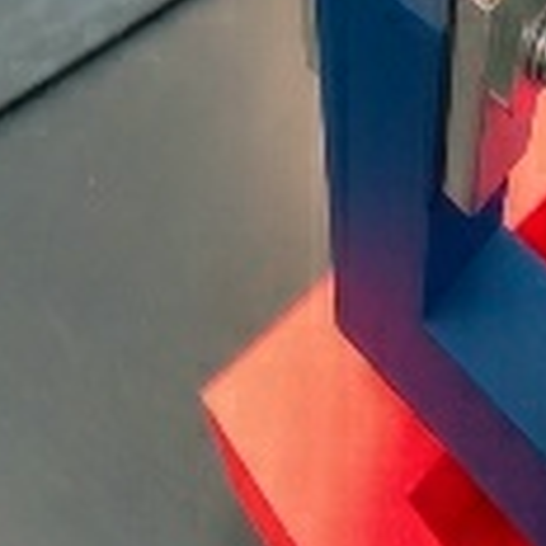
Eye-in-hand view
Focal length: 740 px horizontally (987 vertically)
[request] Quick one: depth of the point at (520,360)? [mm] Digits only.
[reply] 162
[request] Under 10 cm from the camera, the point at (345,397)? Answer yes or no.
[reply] no
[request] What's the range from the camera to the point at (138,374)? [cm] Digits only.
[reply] 31.5
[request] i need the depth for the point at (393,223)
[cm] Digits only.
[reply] 15.6
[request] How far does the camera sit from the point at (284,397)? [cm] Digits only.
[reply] 23.2
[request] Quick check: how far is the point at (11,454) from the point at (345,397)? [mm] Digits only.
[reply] 149
